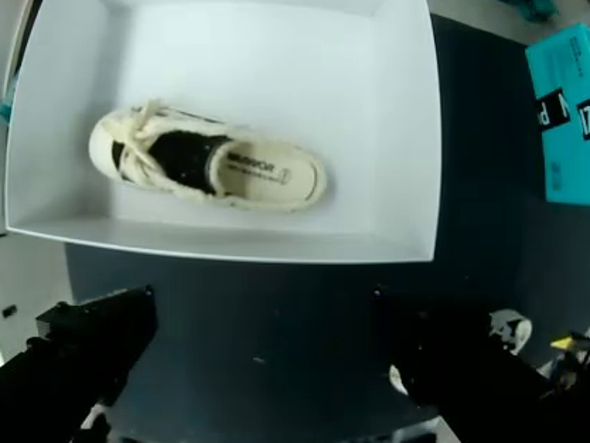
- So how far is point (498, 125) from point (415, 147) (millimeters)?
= 258
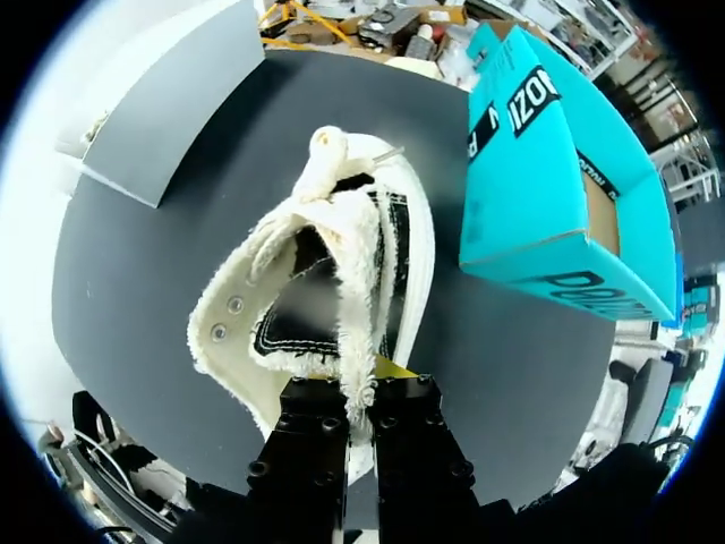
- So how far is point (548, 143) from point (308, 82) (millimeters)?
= 302
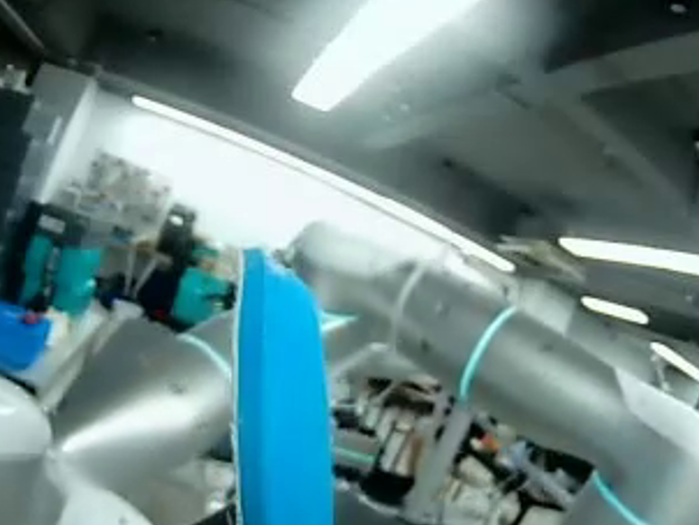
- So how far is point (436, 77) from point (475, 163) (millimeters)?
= 1414
